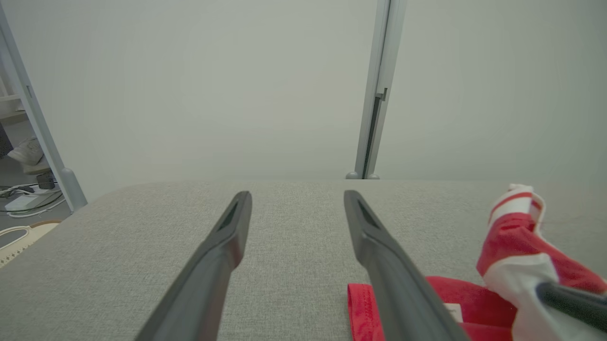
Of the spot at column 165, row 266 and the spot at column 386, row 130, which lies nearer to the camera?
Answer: the spot at column 165, row 266
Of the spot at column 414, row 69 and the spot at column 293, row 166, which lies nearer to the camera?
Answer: the spot at column 414, row 69
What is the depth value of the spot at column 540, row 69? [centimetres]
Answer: 61.7 centimeters
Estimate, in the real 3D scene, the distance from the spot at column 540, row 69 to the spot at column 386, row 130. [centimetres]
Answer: 45.8 centimeters
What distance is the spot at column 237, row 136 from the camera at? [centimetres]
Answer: 71.0 centimeters
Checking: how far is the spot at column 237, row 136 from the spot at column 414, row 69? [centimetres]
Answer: 53.7 centimeters
